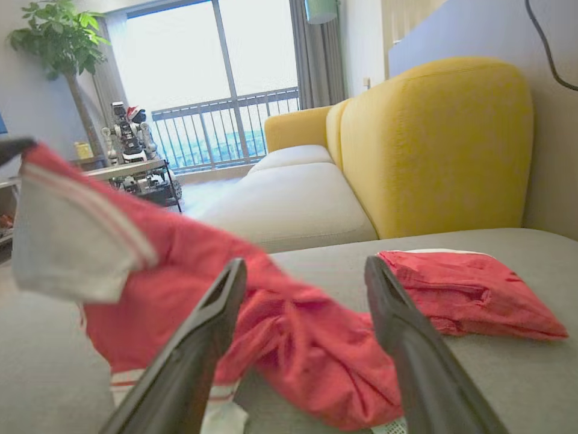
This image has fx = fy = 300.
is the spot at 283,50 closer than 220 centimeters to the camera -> no
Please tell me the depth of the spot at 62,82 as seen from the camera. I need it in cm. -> The spot at 62,82 sits about 323.2 centimeters away.
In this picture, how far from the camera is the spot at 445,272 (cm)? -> Roughly 28.6 centimeters.
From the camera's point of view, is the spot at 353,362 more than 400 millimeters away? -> no
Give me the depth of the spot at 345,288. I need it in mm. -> Maybe 379 millimeters.
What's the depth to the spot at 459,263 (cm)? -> Its depth is about 34.3 centimeters.
